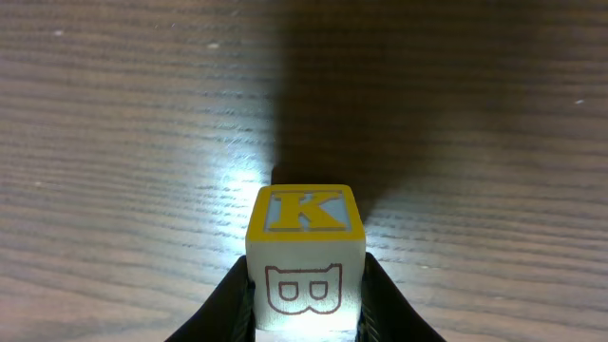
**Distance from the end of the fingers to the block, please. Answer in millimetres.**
28 mm

